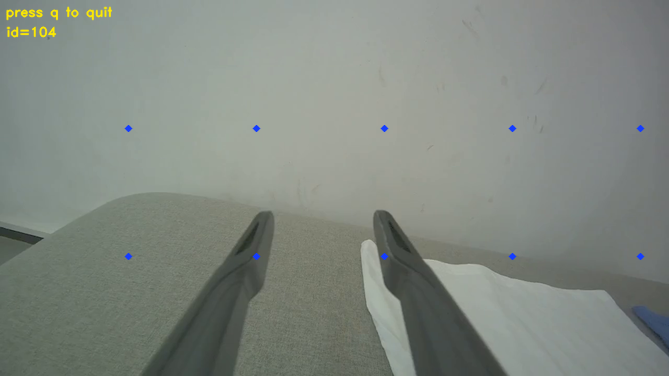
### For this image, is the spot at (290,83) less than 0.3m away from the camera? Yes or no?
no

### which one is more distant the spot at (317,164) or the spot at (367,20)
the spot at (317,164)

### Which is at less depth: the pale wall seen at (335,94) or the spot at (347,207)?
the pale wall seen at (335,94)

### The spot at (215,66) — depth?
0.466m

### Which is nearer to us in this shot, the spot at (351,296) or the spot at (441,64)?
the spot at (351,296)

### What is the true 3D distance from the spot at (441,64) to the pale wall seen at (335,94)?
0.185m

